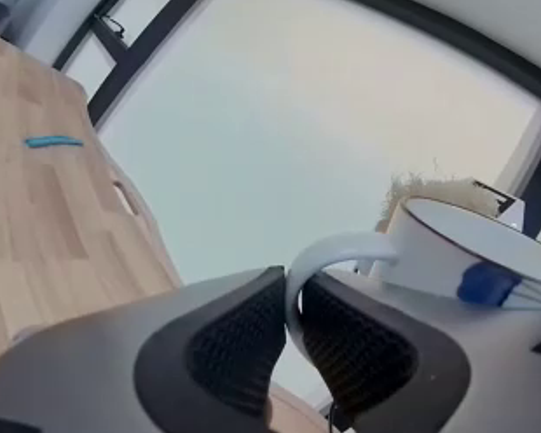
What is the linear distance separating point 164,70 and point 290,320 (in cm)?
139.5

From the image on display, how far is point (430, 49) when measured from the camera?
2.251 feet

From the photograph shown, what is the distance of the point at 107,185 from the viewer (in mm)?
586

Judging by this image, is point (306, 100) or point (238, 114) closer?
point (306, 100)

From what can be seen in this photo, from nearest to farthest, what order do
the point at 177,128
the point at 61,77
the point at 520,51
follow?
the point at 520,51 → the point at 61,77 → the point at 177,128

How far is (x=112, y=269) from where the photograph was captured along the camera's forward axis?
1.407ft

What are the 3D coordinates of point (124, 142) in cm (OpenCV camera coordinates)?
(-74.5, -34.2, 122.1)

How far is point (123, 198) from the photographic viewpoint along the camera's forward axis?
1.992 ft

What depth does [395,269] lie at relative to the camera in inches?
3.93

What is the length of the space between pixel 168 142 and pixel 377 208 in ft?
2.941

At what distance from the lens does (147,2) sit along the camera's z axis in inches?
50.20

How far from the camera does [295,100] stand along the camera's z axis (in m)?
0.883

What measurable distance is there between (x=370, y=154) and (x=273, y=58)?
55.8cm

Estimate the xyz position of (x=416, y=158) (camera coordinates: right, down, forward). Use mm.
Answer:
(442, -160, 722)

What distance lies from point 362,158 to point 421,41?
19.12 inches

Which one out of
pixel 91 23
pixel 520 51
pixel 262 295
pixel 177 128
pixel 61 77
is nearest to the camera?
pixel 262 295

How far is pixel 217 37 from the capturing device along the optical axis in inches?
41.02

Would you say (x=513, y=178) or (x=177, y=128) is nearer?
(x=513, y=178)

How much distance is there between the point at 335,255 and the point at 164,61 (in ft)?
4.705

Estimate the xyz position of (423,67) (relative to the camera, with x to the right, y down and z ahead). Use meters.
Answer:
(0.517, -0.474, 0.702)

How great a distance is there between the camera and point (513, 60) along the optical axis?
0.543m

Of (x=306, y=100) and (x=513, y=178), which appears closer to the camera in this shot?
(x=513, y=178)

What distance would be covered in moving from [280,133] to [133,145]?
76.6 cm
